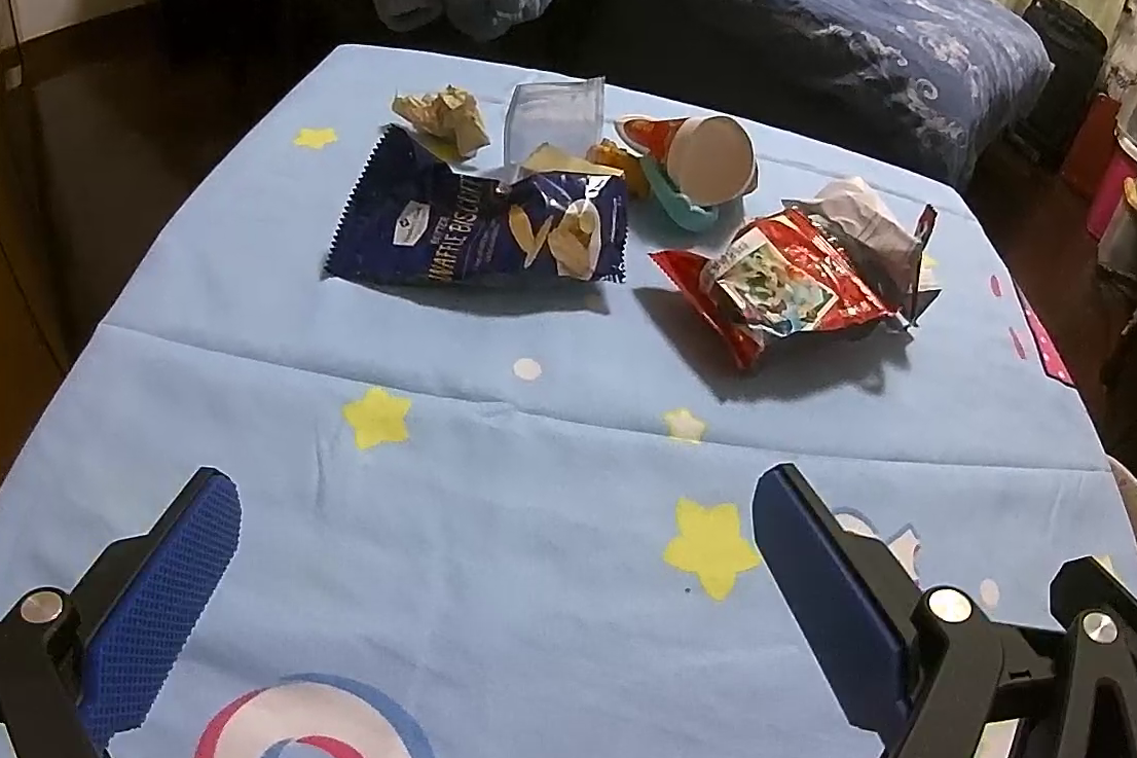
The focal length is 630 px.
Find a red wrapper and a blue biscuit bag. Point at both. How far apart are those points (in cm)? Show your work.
Red wrapper: pixel (792, 285), depth ≈ 27.5 cm
Blue biscuit bag: pixel (483, 228), depth ≈ 28.7 cm
Offset in the image plane ≈ 14.8 cm
Depth offset = 28.7 − 27.5 = 1.2 cm
Straight-line distance = √(offset in the image plane² + depth offset²) = √(14.8² + 1.2²) = 14.8 cm
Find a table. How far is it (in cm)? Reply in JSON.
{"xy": [401, 573], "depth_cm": 18.8}
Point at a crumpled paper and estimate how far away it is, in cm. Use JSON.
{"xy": [444, 115], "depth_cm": 36.2}
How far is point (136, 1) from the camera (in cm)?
165.5
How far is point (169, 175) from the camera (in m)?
1.20
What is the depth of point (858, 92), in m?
0.64
